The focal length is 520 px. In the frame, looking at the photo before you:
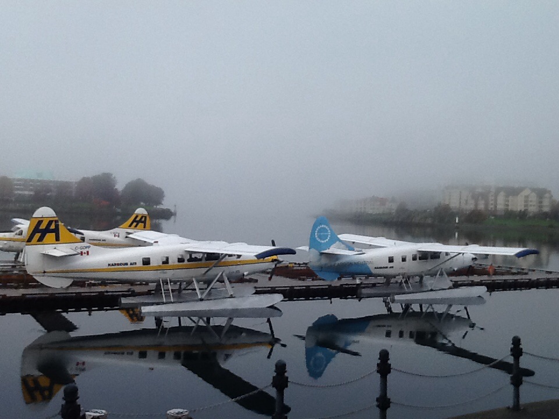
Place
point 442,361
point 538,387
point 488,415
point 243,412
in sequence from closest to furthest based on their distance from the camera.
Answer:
point 488,415, point 243,412, point 538,387, point 442,361

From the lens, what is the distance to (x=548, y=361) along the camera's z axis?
14.9 metres

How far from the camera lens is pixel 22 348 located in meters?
13.9

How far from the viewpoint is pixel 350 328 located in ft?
60.5

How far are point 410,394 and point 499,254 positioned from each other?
32.1 feet

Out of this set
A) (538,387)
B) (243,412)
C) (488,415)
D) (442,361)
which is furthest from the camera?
(442,361)

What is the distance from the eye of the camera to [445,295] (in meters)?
20.6

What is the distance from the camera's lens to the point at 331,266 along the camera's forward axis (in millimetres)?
19734

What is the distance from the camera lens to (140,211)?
1208 inches

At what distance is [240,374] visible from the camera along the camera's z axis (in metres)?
12.8

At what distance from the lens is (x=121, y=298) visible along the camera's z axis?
17109 mm

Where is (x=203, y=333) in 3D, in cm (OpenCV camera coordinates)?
(-238, 389, 1627)

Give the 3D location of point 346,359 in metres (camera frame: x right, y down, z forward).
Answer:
(1.90, 4.27, 14.81)

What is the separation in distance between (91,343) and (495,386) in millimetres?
10850

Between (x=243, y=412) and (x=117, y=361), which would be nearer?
(x=243, y=412)

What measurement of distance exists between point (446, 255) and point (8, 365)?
16.3 metres

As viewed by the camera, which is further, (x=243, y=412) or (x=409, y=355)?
(x=409, y=355)

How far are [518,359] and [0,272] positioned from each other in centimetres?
2118

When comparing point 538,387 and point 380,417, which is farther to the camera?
point 538,387

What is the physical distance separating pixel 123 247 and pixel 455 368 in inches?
801

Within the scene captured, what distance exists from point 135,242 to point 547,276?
23.7 m

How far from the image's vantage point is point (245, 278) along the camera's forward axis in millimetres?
23625

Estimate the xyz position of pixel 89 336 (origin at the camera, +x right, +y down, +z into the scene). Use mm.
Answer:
(-5667, 3787, 15555)
